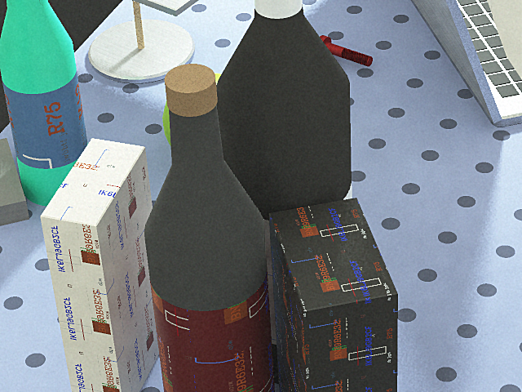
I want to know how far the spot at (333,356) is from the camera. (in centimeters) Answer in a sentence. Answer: The camera sees the spot at (333,356) at a depth of 98.2 centimetres.
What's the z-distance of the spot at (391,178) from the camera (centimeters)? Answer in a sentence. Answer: The picture puts the spot at (391,178) at a depth of 132.1 centimetres.
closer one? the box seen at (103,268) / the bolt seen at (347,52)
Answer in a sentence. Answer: In this photo, of the box seen at (103,268) and the bolt seen at (347,52), the one closer to the camera is the box.
